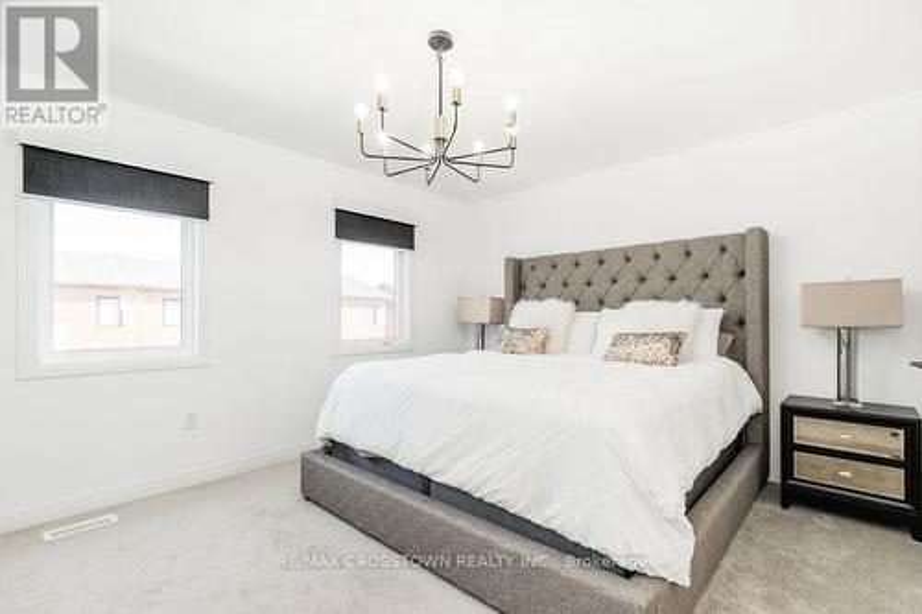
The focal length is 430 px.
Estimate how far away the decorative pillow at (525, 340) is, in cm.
318.2
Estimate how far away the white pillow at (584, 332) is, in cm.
324.6
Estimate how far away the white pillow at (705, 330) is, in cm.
267.2
